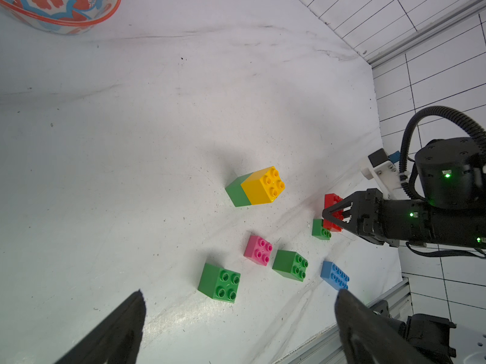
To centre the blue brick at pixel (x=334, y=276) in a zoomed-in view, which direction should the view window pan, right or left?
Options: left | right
right
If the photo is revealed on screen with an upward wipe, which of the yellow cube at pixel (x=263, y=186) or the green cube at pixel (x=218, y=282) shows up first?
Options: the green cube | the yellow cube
the green cube
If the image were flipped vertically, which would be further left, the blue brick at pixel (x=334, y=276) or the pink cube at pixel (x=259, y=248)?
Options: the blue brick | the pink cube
the pink cube
